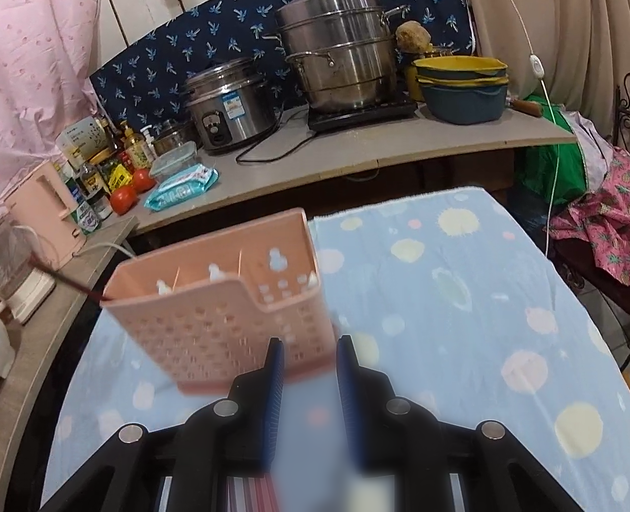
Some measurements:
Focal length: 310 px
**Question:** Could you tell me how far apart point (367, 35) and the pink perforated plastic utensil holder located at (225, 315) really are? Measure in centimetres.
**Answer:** roughly 71.1 cm

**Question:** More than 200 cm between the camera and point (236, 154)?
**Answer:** no

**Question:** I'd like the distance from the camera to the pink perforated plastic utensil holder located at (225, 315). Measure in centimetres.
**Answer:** roughly 22.9 cm

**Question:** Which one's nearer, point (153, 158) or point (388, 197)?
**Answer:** point (388, 197)

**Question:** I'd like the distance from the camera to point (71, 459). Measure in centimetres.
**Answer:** roughly 24.1 cm

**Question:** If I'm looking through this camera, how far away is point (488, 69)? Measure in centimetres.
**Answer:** roughly 51.0 cm

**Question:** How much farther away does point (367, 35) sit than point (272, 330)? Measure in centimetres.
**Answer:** roughly 35.8 cm

